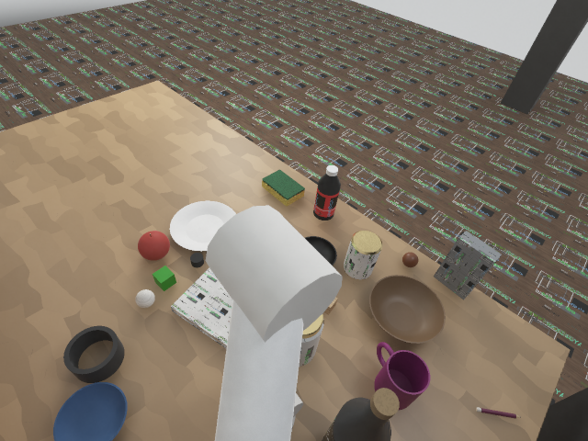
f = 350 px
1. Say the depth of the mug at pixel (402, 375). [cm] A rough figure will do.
73 cm
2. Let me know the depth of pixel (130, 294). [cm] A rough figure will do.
81 cm
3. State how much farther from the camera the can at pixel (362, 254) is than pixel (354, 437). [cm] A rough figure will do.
35 cm
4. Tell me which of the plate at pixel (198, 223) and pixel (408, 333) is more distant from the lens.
The plate at pixel (198, 223)
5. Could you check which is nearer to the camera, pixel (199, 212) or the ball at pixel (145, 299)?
The ball at pixel (145, 299)
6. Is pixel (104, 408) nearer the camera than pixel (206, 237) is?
Yes
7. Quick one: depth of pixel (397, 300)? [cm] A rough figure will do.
85 cm
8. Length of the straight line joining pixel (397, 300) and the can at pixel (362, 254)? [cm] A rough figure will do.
15 cm
